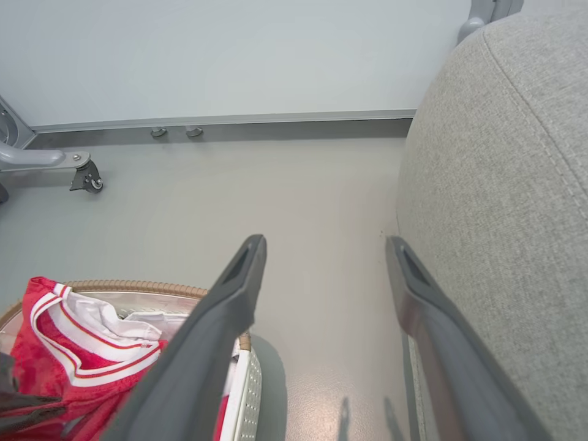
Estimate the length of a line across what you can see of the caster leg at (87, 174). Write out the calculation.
Physical size ≈ 6.1 cm
Opposite edges: (86, 190), (89, 160)
Size in the image = √((89 - 86)² + (190 - 160)²) = 30 px
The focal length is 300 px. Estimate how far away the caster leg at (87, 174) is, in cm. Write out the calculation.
Depth = focal length × physical size / size in the image = 300 × 6.1 / 30 = 61.0 cm
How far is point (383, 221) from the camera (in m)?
0.516
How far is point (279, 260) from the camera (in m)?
0.490
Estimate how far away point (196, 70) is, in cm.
54.7
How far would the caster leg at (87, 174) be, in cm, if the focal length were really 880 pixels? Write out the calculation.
Depth = focal length × physical size / size in the image = 880 × 6.1 / 30 = 178.9 cm
